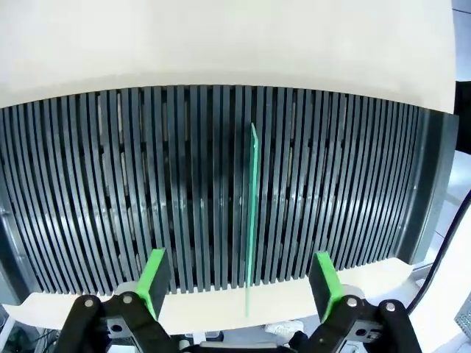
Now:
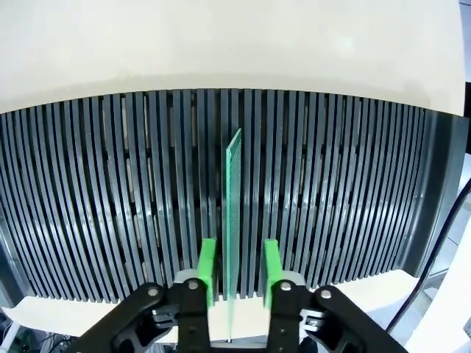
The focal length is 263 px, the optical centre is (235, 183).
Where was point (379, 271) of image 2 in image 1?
[375, 259]
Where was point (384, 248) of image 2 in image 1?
[380, 237]
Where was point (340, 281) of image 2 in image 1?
[340, 268]
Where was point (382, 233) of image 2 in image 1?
[378, 223]
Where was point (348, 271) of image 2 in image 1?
[347, 258]
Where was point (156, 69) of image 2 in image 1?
[171, 65]
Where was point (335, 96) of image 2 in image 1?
[339, 94]
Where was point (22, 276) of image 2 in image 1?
[29, 272]
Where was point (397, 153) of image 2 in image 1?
[393, 147]
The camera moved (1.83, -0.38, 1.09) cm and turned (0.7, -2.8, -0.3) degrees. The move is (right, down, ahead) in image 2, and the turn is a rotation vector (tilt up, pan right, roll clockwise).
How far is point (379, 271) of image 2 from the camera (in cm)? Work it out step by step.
In image 1: (375, 259)
Lens distortion: too large to triangulate
Depth: about 24.5 cm
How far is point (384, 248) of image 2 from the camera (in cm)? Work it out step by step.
In image 1: (380, 237)
Lens distortion: too large to triangulate
Depth: about 23.4 cm
